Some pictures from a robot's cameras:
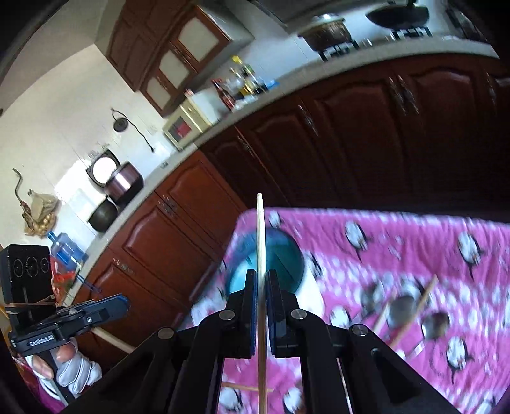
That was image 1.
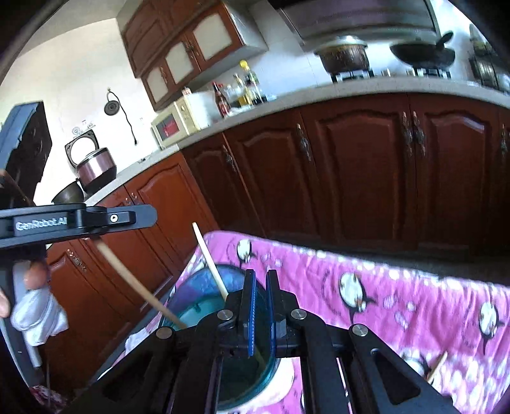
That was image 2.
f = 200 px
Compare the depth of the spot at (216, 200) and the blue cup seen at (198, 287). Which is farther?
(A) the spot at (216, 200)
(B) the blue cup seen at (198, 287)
A
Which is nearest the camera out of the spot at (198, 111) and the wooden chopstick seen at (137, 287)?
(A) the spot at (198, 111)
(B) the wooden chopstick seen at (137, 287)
B
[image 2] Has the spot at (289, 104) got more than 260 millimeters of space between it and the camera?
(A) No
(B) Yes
B
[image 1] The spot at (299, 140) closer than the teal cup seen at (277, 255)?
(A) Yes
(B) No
B
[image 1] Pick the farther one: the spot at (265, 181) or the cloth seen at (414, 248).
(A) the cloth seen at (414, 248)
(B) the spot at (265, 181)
B
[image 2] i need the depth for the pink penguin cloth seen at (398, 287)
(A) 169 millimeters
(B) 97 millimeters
A
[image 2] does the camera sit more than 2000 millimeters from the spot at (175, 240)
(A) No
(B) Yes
A
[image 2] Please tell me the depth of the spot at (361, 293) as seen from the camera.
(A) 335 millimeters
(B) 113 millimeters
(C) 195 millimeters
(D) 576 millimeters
C
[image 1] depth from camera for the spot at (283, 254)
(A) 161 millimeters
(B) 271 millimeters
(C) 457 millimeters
B
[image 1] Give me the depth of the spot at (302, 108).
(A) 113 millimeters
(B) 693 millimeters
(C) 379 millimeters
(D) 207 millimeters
B
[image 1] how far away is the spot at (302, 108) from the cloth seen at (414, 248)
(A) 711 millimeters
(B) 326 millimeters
A
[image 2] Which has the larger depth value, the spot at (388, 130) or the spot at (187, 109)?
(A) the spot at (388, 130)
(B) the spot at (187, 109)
B
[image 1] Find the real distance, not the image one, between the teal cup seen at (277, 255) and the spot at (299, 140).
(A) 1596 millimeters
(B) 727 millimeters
B
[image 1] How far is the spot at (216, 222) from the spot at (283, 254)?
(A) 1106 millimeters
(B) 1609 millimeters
A
